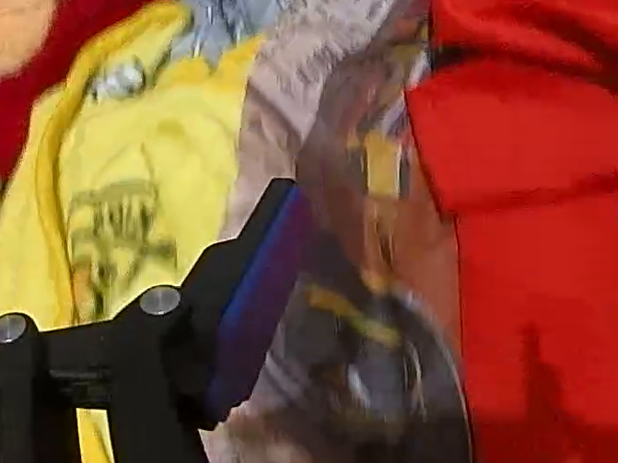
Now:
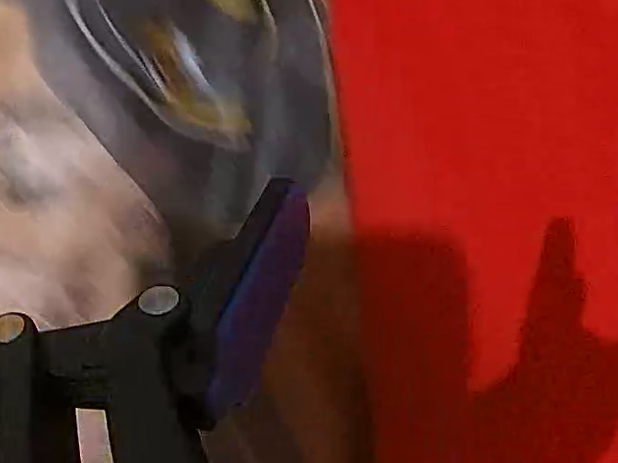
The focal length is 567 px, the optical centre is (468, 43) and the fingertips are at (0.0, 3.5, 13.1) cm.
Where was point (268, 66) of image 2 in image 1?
[417, 397]
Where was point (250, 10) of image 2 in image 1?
[397, 344]
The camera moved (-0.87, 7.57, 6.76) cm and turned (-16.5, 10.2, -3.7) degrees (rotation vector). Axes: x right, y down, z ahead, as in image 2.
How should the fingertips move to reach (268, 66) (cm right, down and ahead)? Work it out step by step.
In image 1: (417, 397)
Lens distortion: too large to triangulate
Depth ≈ 15.9 cm
Right of the camera ≈ -5.9 cm
Down from the camera ≈ 0.7 cm
From the fingertips = (right, down, depth) - fingertips = (-5.9, 0.7, 15.9) - (0.0, 3.5, 13.1) = (-5.9, -2.8, 2.8) cm
Between the fingers? no
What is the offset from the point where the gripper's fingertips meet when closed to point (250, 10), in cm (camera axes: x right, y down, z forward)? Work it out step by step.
In image 1: (397, 344)
Lens distortion: too large to triangulate
Depth ≈ 18.0 cm
Right of the camera ≈ -7.3 cm
Down from the camera ≈ -1.1 cm
From the fingertips = (right, down, depth) - fingertips = (-7.3, -1.1, 18.0) - (0.0, 3.5, 13.1) = (-7.3, -4.6, 4.9) cm
Between the fingers? no
